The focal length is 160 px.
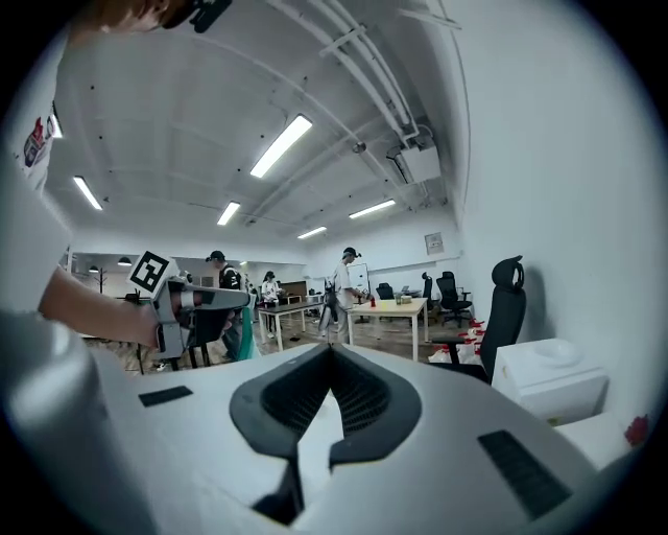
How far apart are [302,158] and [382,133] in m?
1.605

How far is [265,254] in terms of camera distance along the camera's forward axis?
567.4 centimetres

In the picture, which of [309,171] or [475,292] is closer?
[475,292]

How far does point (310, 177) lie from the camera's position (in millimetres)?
3075

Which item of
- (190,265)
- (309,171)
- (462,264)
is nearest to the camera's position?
(309,171)

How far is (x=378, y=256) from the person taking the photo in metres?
5.141

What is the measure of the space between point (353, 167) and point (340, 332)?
3261mm

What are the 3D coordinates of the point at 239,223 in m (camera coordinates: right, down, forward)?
(-3.190, -1.483, 4.983)

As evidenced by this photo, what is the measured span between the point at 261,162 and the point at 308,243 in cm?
526.2

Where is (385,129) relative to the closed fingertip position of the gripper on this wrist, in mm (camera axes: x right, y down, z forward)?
(907, -2285, 1920)

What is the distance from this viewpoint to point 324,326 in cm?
258.3

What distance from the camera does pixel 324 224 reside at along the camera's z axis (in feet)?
18.744

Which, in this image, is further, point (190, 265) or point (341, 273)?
point (190, 265)

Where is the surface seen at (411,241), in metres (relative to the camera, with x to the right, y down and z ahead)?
(2.455, -0.713, 4.439)

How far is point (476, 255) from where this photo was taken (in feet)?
6.390

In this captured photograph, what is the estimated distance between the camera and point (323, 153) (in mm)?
2530

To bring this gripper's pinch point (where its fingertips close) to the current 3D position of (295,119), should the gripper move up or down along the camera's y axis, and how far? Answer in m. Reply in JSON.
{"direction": "up", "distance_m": 1.614}

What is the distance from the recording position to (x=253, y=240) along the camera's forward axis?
5.355 m

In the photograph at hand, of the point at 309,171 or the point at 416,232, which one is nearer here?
the point at 309,171

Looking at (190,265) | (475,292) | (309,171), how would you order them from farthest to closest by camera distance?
(190,265), (309,171), (475,292)

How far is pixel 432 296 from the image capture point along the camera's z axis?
4.021m

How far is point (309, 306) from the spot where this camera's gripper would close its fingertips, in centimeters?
355.4

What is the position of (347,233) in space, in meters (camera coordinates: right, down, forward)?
(0.621, -1.212, 5.891)

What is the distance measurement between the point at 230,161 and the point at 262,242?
10.925 feet

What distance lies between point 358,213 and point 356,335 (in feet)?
9.685

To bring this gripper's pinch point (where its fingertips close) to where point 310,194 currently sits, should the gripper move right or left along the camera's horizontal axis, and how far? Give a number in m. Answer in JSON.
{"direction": "left", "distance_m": 0.535}

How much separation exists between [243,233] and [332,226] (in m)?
3.255
